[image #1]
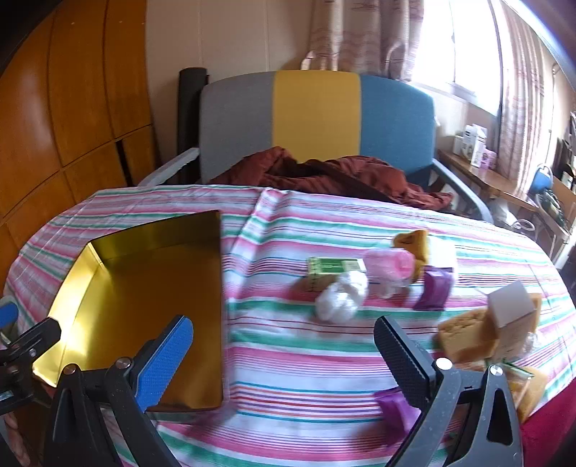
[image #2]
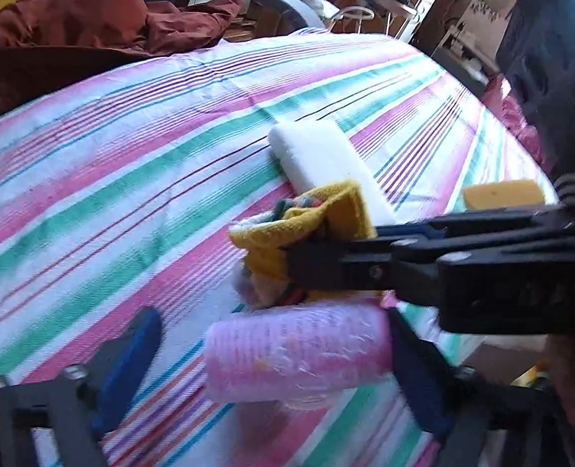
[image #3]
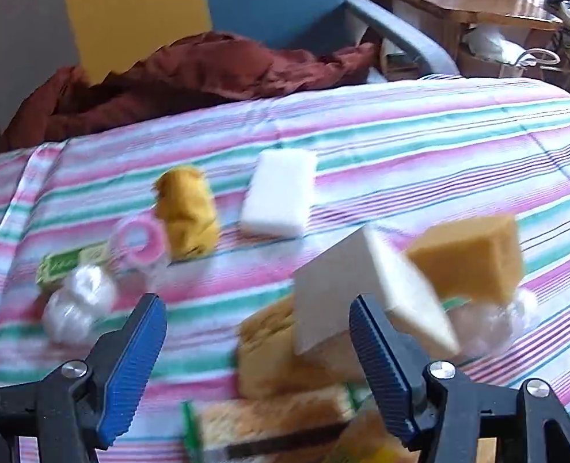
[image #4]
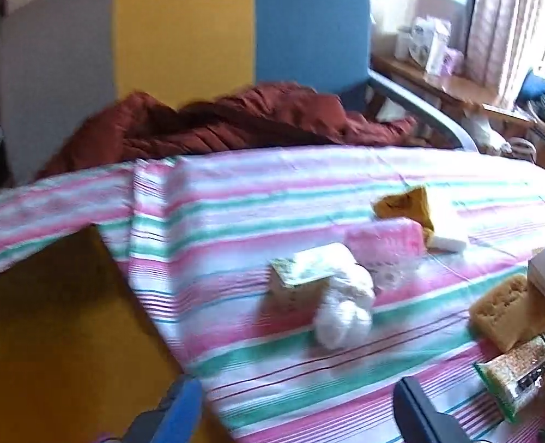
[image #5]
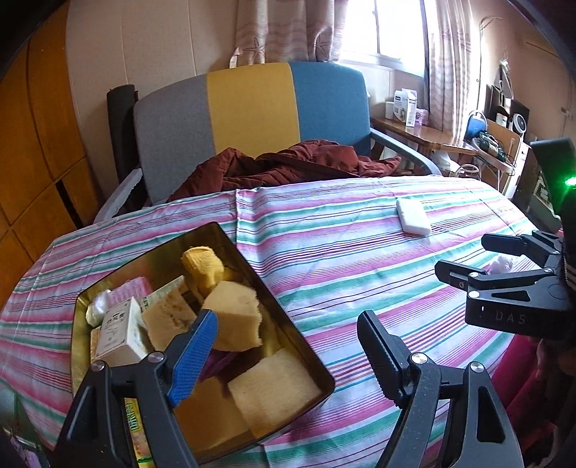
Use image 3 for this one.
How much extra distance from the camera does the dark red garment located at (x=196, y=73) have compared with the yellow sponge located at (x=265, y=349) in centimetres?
30.7 centimeters
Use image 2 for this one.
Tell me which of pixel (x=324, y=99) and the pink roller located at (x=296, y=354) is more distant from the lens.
pixel (x=324, y=99)
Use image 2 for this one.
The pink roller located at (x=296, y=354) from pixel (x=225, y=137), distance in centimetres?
16.1 centimeters
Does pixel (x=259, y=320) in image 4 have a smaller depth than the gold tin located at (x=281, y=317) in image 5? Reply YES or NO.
NO
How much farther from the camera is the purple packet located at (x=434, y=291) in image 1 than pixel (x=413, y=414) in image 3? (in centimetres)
15.8 centimeters
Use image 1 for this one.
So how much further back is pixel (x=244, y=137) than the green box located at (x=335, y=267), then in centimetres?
64.8 centimeters
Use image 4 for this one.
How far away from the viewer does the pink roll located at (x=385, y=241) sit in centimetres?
26.6 centimeters
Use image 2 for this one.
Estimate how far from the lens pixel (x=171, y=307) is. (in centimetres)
13.8 centimeters
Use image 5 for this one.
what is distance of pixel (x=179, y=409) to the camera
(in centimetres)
17.3 centimeters
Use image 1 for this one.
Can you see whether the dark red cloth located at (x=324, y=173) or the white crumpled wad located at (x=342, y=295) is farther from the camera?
the dark red cloth
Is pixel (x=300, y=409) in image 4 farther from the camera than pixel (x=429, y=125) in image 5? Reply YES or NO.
NO
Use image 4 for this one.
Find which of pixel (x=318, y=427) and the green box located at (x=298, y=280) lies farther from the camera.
the green box located at (x=298, y=280)
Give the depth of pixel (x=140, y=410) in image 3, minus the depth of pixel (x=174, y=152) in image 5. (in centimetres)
-62.2 centimeters
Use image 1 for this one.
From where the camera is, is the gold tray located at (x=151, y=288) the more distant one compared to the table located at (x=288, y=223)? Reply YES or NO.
NO
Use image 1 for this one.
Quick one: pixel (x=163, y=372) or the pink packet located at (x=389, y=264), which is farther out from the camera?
the pink packet located at (x=389, y=264)
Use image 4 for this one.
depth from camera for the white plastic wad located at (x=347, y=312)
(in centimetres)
22.9 centimeters
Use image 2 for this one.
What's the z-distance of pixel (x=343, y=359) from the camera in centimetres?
9.2 centimeters
